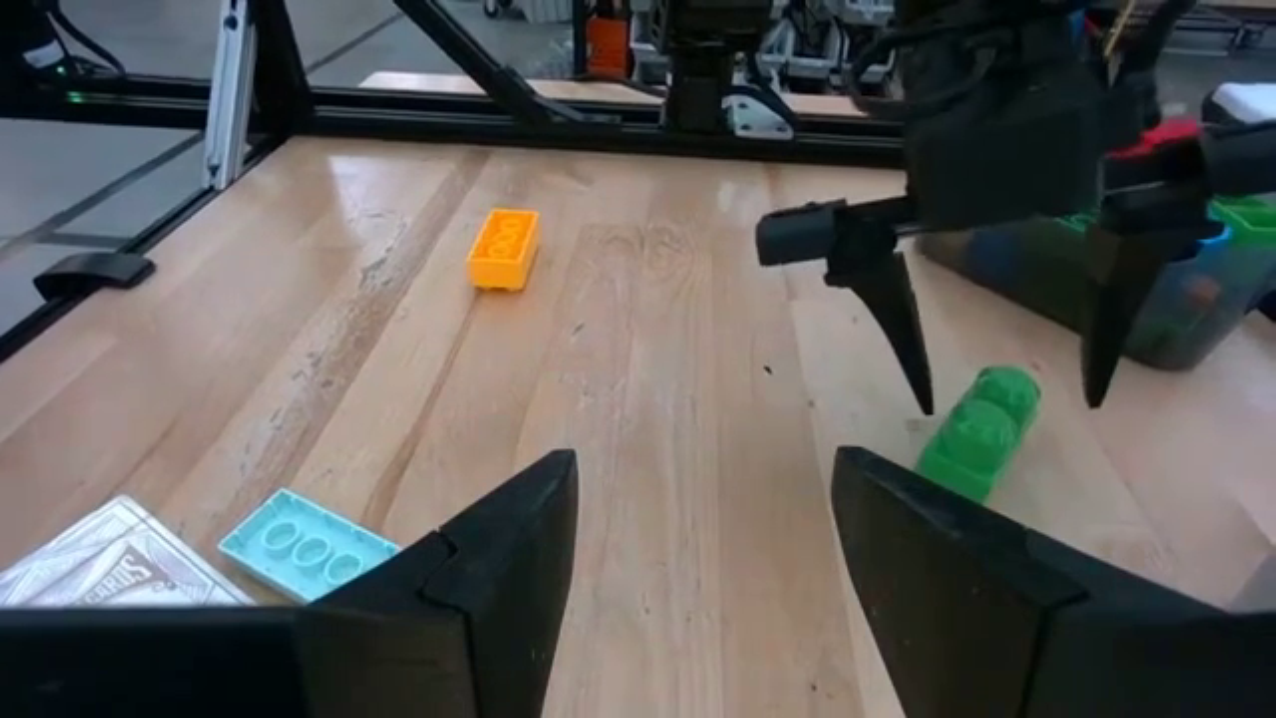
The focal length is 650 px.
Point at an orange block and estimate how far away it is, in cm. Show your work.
Pixel: (503, 250)
Endpoints: (475, 240), (532, 257)
Span in pixels = sqrt((532 - 475)**2 + (257 - 240)**2) = 59 px
Actual span ~ 3.8 cm
Distance from the camera = focal length * actual span / span in pixels = 650 * 3.8 / 59 = 41.9 cm
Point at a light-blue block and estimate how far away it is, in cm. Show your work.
Pixel: (294, 545)
Endpoints: (284, 593), (326, 512)
Span in pixels = sqrt((326 - 284)**2 + (593 - 512)**2) = 91 px
Actual span ~ 3.3 cm
Distance from the camera = focal length * actual span / span in pixels = 650 * 3.3 / 91 = 23.6 cm
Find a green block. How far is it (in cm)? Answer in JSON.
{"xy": [971, 447], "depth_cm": 27.0}
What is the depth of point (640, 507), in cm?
27.7
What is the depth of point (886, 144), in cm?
54.7
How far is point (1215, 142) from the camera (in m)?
0.208
